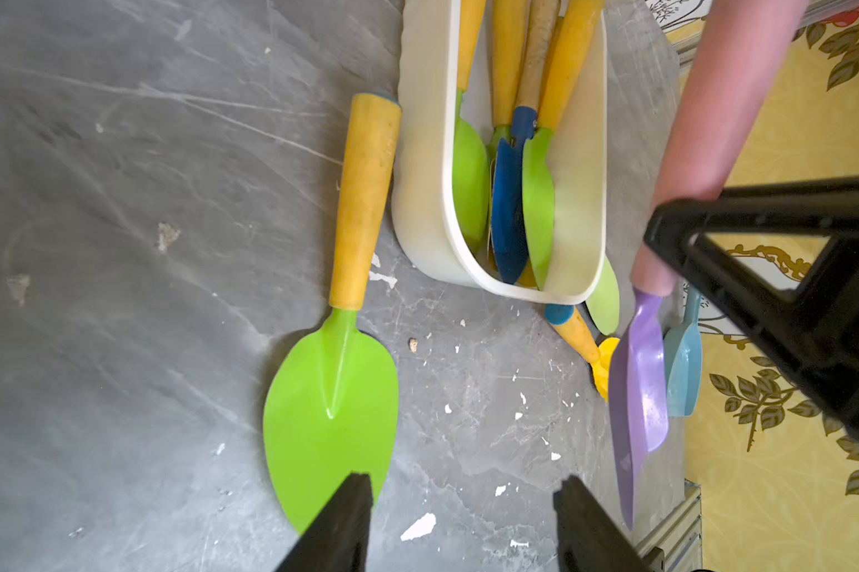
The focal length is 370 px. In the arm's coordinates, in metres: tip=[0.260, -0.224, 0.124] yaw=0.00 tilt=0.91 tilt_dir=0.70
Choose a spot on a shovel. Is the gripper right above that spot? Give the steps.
Shovel: pixel (333, 394)
Spot straight below the gripper: (288, 413)
Error right in the picture ≈ 0.023 m
Error up in the picture ≈ 0.005 m
Picture right, in the arm's axes = (cos(yaw), sin(yaw)) = (cos(0.00), sin(0.00)) = (1.000, 0.000)
Picture up, in the arm's axes = (-sin(yaw), cos(yaw)) = (0.000, 1.000)
Move = error right × picture right + error up × picture up = 0.023 × (1.000, 0.000) + 0.005 × (0.000, 1.000) = (0.023, 0.005) m
New position = tip + move = (0.260, -0.224) + (0.023, 0.005) = (0.283, -0.219) m
Distance to move = √(0.023² + 0.005²) = 0.024 m
Lined up (within 0.02 m)? 0.024 ≥ 0.02, so no
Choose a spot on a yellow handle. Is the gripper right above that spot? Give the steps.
Yellow handle: pixel (373, 111)
Spot straight below the gripper: (288, 413)
Error right in the picture ≈ 0.024 m
Error up in the picture ≈ 0.133 m
Picture right, in the arm's axes = (cos(yaw), sin(yaw)) = (cos(0.00), sin(0.00)) = (1.000, 0.000)
Picture up, in the arm's axes = (-sin(yaw), cos(yaw)) = (0.000, 1.000)
Move = error right × picture right + error up × picture up = 0.024 × (1.000, 0.000) + 0.133 × (0.000, 1.000) = (0.024, 0.133) m
New position = tip + move = (0.260, -0.224) + (0.024, 0.133) = (0.284, -0.091) m
Distance to move = √(0.024² + 0.133²) = 0.135 m
Lined up (within 0.02 m)? 0.135 ≥ 0.02, so no
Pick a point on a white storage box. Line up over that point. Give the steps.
White storage box: pixel (421, 199)
Spot straight below the gripper: (288, 413)
Error right in the picture ≈ 0.048 m
Error up in the picture ≈ 0.097 m
Picture right, in the arm's axes = (cos(yaw), sin(yaw)) = (cos(0.00), sin(0.00)) = (1.000, 0.000)
Picture up, in the arm's axes = (-sin(yaw), cos(yaw)) = (0.000, 1.000)
Move = error right × picture right + error up × picture up = 0.048 × (1.000, 0.000) + 0.097 × (0.000, 1.000) = (0.048, 0.097) m
New position = tip + move = (0.260, -0.224) + (0.048, 0.097) = (0.308, -0.127) m
Distance to move = √(0.048² + 0.097²) = 0.108 m
Lined up already (within 0.02 m)? 0.108 ≥ 0.02, so no
